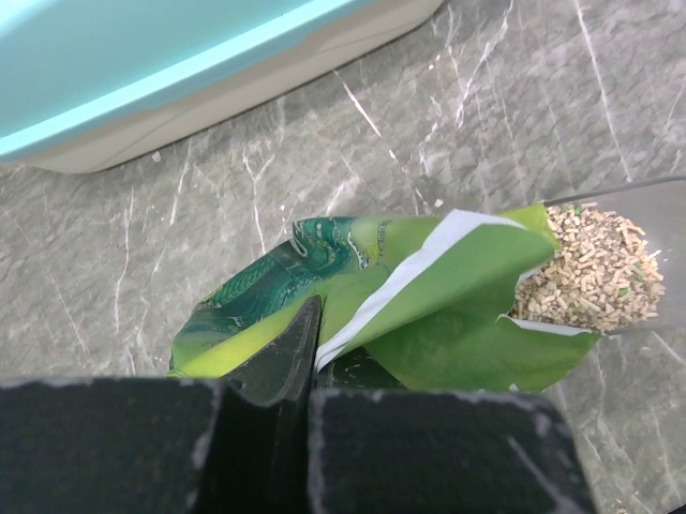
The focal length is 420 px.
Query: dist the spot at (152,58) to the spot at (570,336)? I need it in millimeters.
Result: Around 292 millimeters.
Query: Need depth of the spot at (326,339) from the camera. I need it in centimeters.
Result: 10 centimeters from the camera.
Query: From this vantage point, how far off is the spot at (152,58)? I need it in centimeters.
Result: 28 centimeters or so.
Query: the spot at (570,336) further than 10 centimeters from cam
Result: Yes.
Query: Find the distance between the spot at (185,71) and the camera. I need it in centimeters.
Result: 28 centimeters from the camera.
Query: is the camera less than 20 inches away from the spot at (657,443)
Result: Yes.
